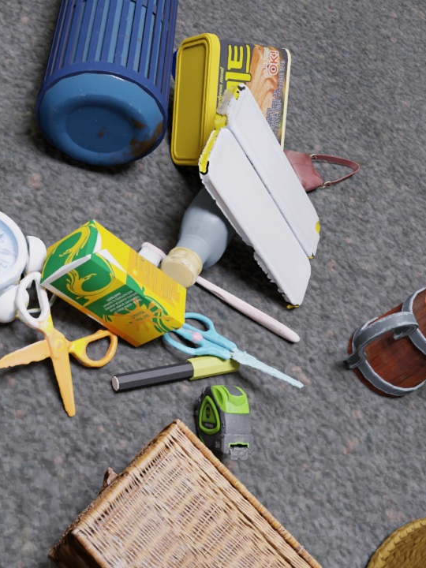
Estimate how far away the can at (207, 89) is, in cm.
77.1
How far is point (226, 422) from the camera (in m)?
0.60
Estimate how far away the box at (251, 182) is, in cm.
70.7
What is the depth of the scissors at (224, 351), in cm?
66.2
